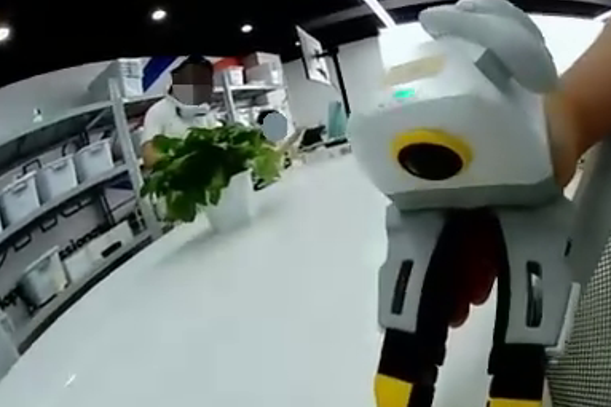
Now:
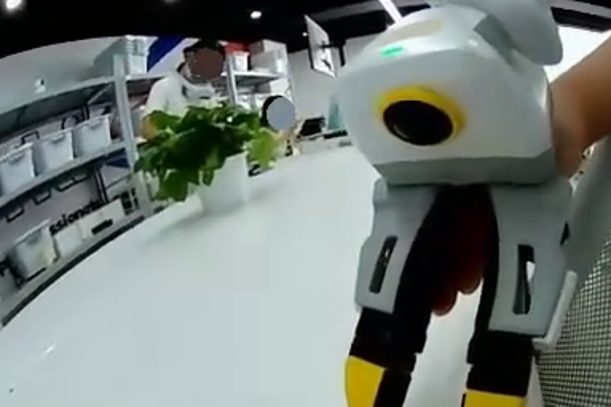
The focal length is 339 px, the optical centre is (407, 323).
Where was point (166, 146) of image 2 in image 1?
[171, 169]
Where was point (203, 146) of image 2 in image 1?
[207, 166]
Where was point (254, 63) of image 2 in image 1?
[249, 76]
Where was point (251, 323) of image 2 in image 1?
[272, 339]
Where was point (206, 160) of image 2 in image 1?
[211, 180]
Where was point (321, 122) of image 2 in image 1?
[321, 131]
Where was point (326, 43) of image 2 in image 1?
[319, 53]
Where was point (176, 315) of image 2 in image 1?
[196, 336]
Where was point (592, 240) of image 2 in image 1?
[598, 235]
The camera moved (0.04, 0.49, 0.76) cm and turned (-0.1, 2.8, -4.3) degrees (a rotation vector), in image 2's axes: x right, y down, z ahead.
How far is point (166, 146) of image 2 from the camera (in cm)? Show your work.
Match in image 1: (171, 169)
Lens distortion: too large to triangulate
Depth ~ 52.6 cm
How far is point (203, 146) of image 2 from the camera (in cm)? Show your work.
Match in image 1: (207, 166)
Lens distortion: too large to triangulate
Depth ~ 57.1 cm
